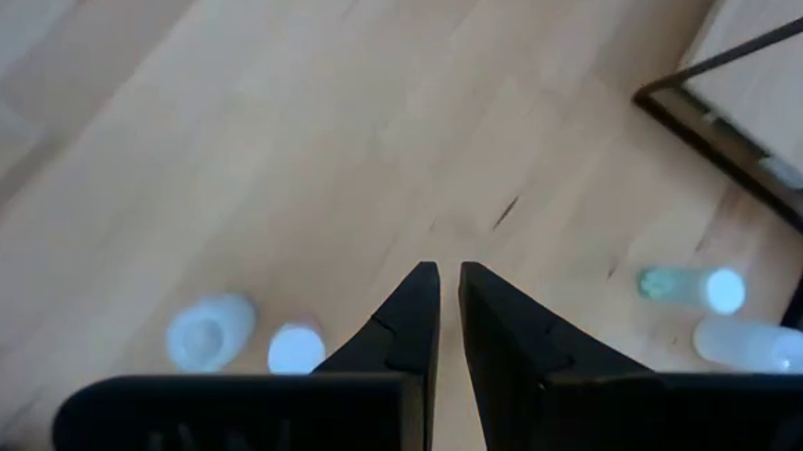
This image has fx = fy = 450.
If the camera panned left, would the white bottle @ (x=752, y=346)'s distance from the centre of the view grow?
yes
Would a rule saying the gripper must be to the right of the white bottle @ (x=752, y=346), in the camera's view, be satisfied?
no
